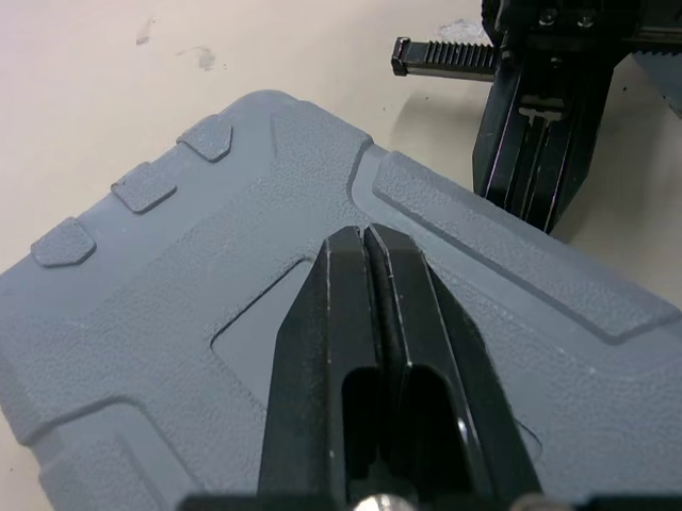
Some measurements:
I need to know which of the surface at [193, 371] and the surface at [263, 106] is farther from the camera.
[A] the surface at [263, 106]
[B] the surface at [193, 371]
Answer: A
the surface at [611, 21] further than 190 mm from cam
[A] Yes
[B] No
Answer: B
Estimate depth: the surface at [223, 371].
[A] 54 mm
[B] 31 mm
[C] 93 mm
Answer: C
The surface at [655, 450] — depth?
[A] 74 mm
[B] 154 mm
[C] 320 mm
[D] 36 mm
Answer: A
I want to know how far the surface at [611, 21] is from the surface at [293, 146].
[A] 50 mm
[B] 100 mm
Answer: B
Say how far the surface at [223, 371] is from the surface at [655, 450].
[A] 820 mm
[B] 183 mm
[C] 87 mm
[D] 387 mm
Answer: C
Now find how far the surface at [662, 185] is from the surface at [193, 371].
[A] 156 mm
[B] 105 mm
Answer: A
